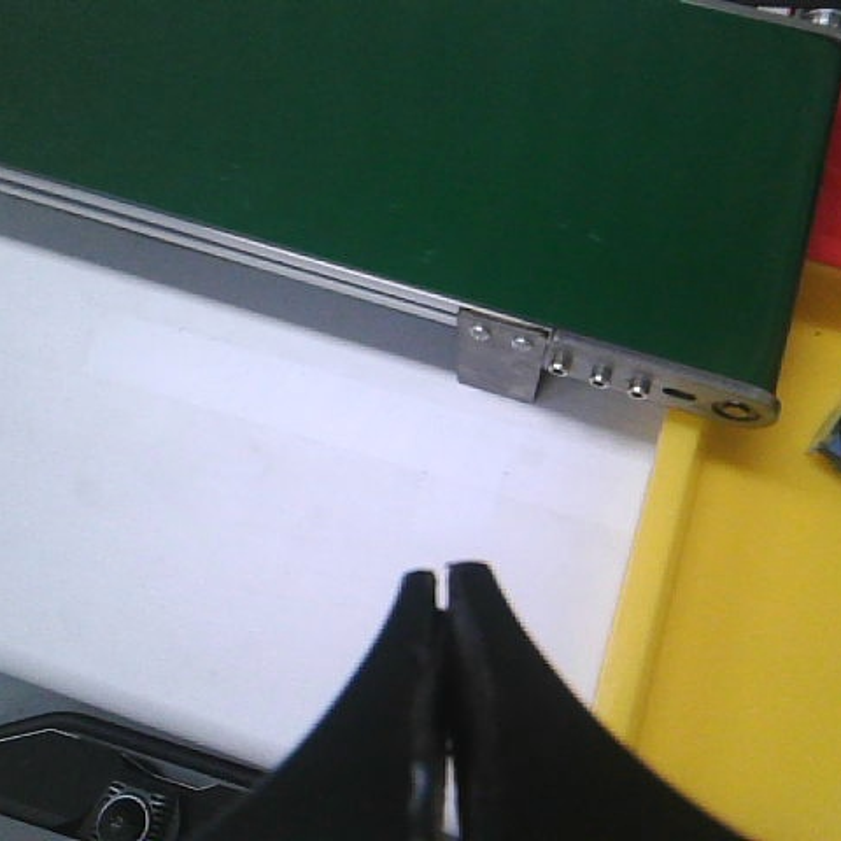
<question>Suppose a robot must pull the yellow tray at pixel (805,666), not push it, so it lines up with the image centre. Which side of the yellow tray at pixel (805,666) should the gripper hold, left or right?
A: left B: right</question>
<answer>A</answer>
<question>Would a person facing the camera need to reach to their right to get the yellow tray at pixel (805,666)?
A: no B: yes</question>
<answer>A</answer>
